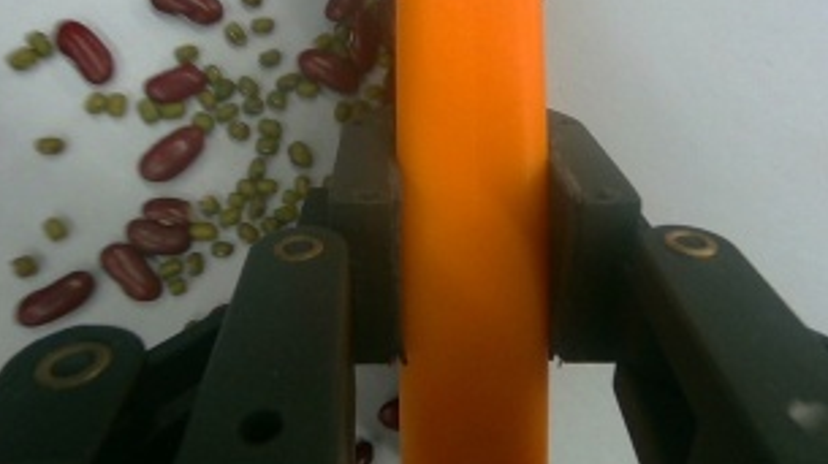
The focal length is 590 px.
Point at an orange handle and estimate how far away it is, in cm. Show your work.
Pixel: (468, 90)
Edges: (400, 163), (544, 161)
Size in pixels = sqrt((544 - 400)**2 + (163 - 161)**2) = 144 px
Physical size ~ 1.8 cm
Distance from the camera = focal length * physical size / size in pixels = 590 * 1.8 / 144 = 7.4 cm
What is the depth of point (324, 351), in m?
0.051
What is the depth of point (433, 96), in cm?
7.1
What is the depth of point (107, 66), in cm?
13.4
